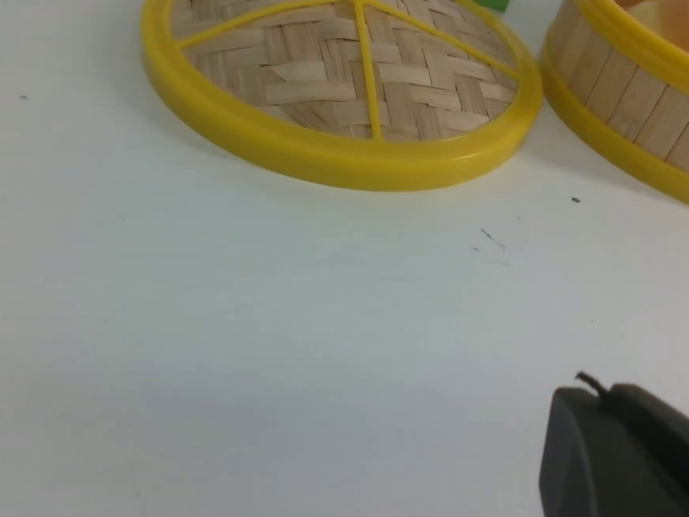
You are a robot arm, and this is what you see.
> Less than 100 mm between the lens and the point at (688, 28)?
no
> I want to know how far the point at (292, 356) is from the camera.
255 mm
> Is the point at (461, 179) nearer to the camera than the point at (565, 127), or the other way round?
the point at (461, 179)
> Find the distance between the point at (609, 337) and the camera.
294 mm
